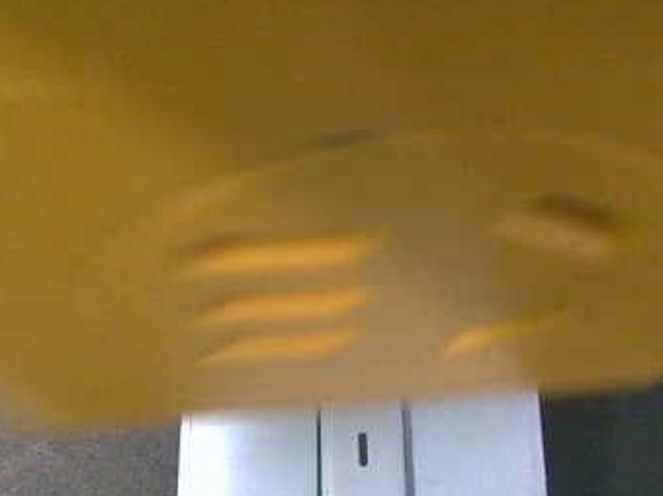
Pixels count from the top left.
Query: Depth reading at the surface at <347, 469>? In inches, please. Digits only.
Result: 3.4
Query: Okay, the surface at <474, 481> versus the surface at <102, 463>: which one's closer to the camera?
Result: surface at <474, 481>
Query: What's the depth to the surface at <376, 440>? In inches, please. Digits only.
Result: 3.5
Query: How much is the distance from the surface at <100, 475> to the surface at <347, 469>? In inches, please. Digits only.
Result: 1.9
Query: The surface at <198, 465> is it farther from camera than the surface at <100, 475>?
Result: No
